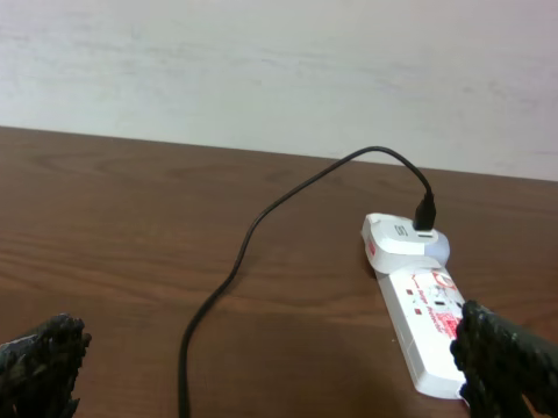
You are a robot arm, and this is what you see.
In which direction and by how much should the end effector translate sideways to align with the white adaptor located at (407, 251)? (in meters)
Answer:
Looks like 0.13 m to the right.
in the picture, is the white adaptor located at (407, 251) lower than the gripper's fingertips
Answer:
No.
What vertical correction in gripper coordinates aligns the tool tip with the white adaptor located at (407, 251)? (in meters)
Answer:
You'd move 0.10 m down.
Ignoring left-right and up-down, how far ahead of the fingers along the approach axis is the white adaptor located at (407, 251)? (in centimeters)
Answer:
Approx. 21 cm.
